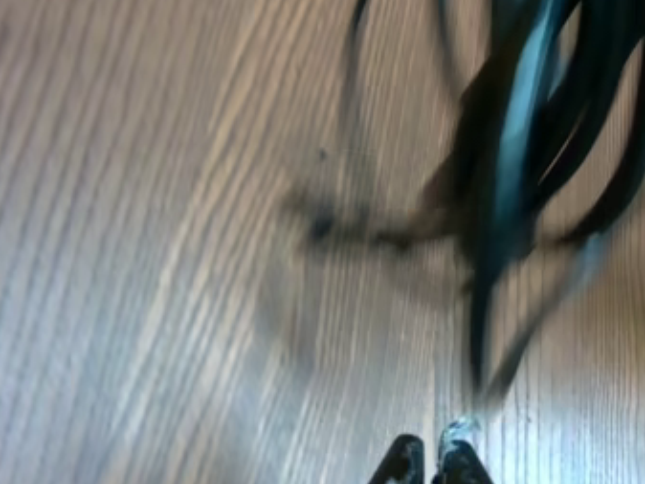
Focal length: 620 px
Q: Is it the surface at (x=39, y=236) or the surface at (x=601, y=276) that's farther from the camera?
A: The surface at (x=601, y=276), by depth.
Q: depth from camera for the surface at (x=163, y=217)
Round it.
A: Looks like 0.37 m.
Q: Is the distance from the camera to the surface at (x=393, y=257) smaller than the distance from the camera to the surface at (x=175, y=465)? Reply YES or NO.
A: NO
